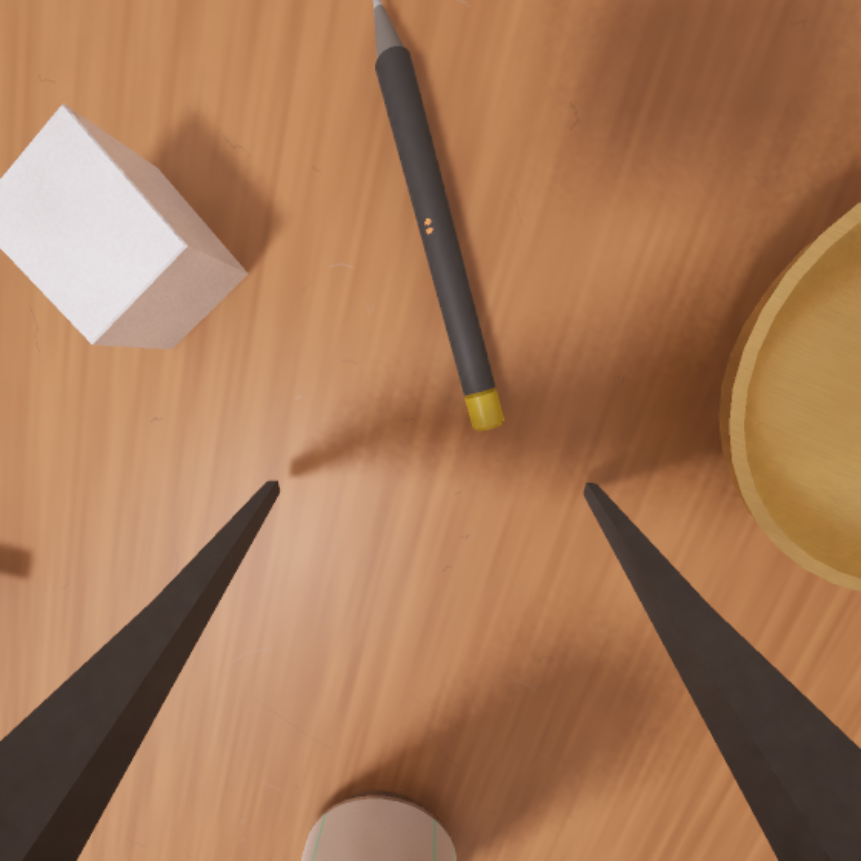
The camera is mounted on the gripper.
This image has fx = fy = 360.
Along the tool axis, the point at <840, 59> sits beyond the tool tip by 35 millimeters.
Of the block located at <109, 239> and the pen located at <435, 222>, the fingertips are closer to the pen.
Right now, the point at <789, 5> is 139 millimeters from the gripper tips.
